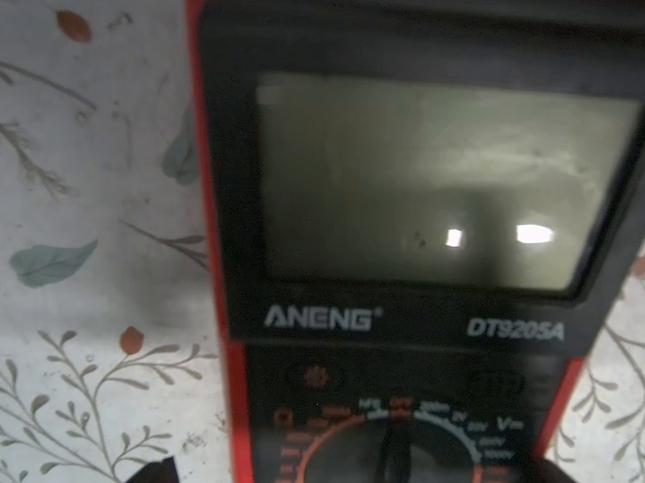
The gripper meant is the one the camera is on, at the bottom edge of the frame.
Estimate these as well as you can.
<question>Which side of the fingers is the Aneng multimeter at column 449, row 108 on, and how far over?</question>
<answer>Right by 0.017 meters.</answer>
